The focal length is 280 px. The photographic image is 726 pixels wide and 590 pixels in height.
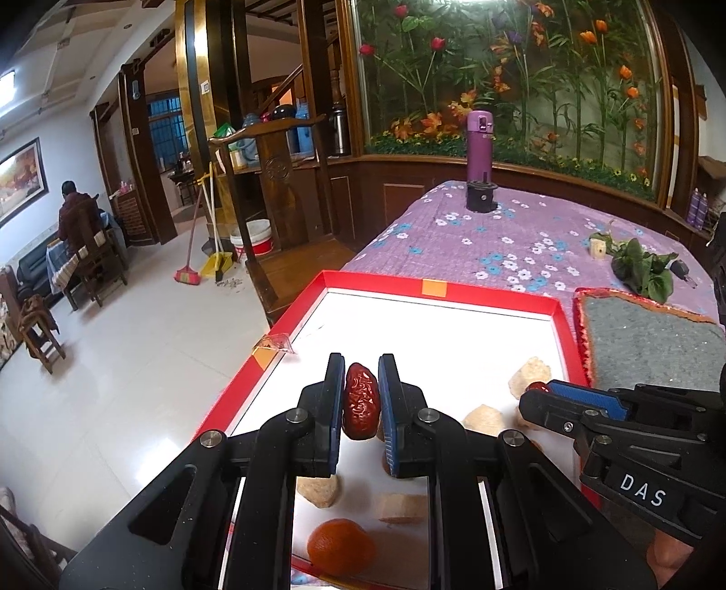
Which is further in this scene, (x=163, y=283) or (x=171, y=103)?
(x=171, y=103)

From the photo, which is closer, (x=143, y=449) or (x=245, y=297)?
(x=143, y=449)

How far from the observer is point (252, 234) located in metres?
1.648

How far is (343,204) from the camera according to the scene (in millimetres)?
1576

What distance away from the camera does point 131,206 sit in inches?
105.10

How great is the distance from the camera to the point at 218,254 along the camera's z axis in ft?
6.610

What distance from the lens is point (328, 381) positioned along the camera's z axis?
9.8 cm

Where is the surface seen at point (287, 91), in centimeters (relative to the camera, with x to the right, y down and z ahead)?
(-52.5, -151.5, 161.4)

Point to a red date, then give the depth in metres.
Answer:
[361, 407], 0.099 metres

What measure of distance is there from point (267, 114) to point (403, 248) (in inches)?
71.51

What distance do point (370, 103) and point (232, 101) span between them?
1120 millimetres

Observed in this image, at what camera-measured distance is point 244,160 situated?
1580 millimetres

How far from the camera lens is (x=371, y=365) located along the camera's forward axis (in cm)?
22.6

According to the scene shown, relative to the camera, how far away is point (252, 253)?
1.024m

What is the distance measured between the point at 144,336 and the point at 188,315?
0.369 meters

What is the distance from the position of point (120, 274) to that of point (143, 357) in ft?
5.196

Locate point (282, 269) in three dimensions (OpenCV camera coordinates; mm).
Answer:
(-272, -96, 974)
